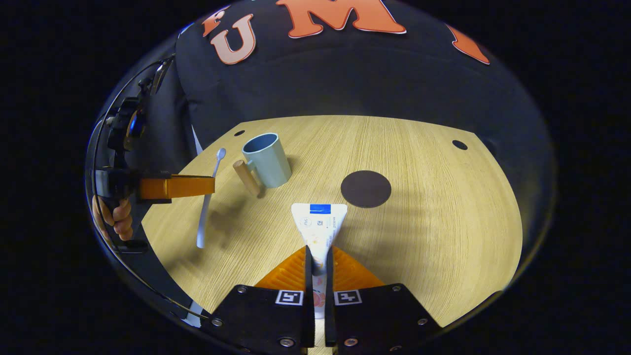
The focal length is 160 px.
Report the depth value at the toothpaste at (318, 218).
14.3 cm or so.
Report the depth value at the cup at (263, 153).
23.4 cm or so.
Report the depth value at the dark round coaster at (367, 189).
24.7 cm or so.
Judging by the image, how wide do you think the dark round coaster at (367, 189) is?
8.5 cm, roughly.
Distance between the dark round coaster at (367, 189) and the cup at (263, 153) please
That's roughly 17.7 cm.
